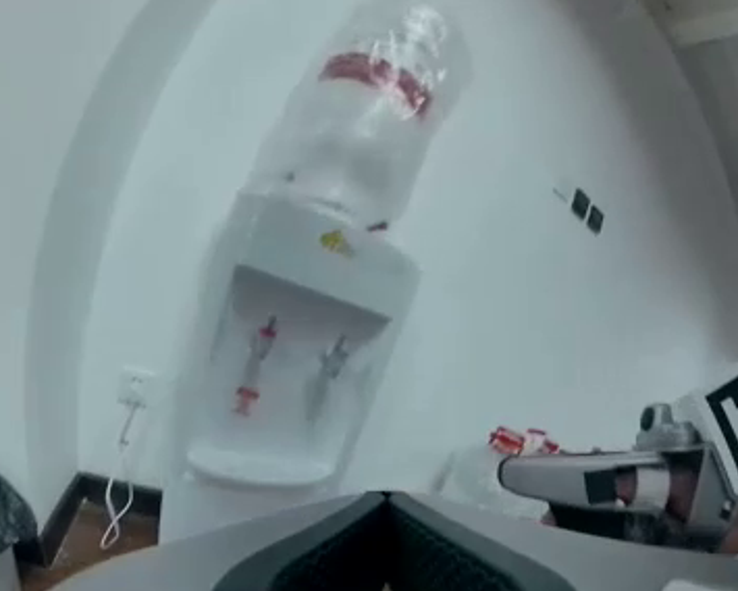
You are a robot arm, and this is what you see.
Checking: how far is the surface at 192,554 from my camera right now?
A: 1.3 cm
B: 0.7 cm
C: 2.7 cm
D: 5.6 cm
D: 5.6 cm
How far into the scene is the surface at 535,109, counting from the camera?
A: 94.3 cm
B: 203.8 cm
A: 94.3 cm
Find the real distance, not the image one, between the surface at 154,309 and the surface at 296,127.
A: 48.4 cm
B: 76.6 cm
A: 48.4 cm
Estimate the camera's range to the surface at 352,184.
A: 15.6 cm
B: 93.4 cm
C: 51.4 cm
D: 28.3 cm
C: 51.4 cm
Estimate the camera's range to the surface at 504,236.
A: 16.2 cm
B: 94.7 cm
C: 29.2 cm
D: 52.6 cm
B: 94.7 cm
